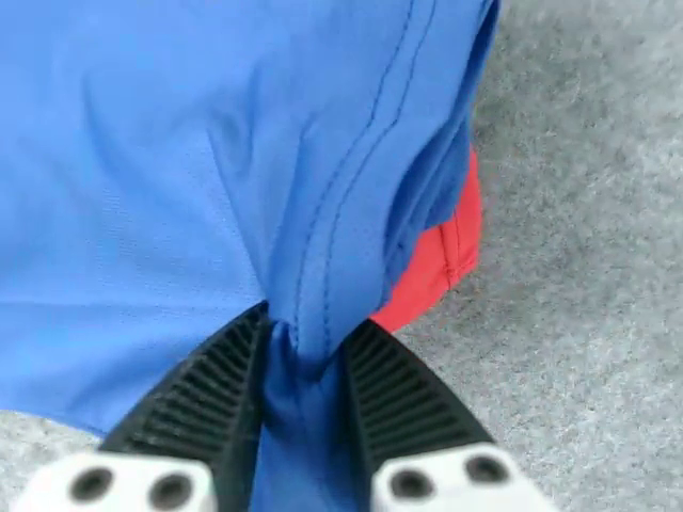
- Point (571, 115) — depth? I need it in inches. Round it.
- 8 inches
- Depth estimate for point (175, 306), please. I need it in inches. Round it.
- 7 inches
- distance from camera to point (152, 287)? I need it in inches. Round it.
- 7 inches
- what's the real distance point (571, 115) to point (172, 387)
I need it in inches. Round it.
- 8 inches
- Could you figure out which of point (607, 145) and point (575, 416) is farther away?
- Point (575, 416)
